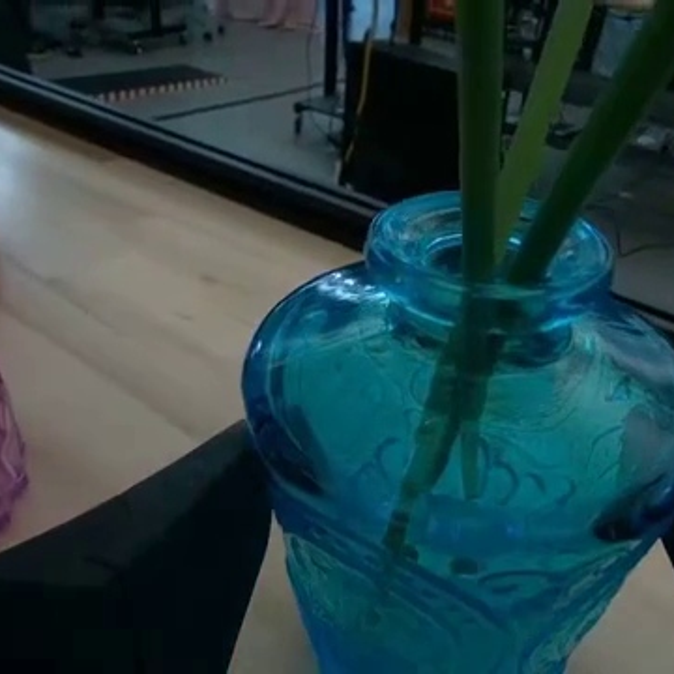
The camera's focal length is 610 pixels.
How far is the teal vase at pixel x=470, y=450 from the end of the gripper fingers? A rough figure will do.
The teal vase at pixel x=470, y=450 is 0.03m away.
